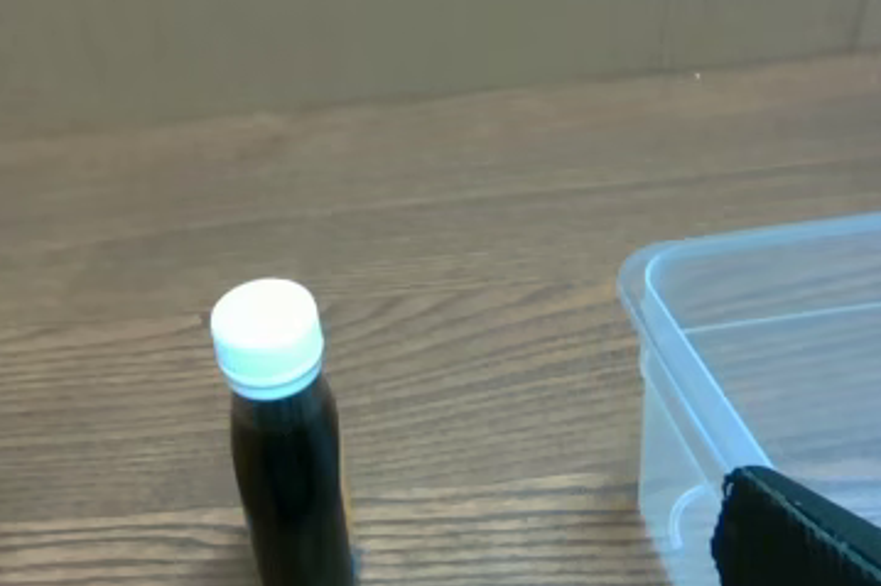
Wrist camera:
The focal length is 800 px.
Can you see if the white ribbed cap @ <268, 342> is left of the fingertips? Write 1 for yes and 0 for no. 1
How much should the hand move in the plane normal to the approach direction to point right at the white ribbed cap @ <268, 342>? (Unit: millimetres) left 17 mm / down 49 mm
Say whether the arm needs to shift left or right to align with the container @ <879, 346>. right
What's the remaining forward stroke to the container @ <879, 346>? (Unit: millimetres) roughly 154 mm
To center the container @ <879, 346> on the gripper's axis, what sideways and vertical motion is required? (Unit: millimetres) right 189 mm / down 90 mm
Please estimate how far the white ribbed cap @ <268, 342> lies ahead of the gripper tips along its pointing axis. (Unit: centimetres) roughly 10.1 cm
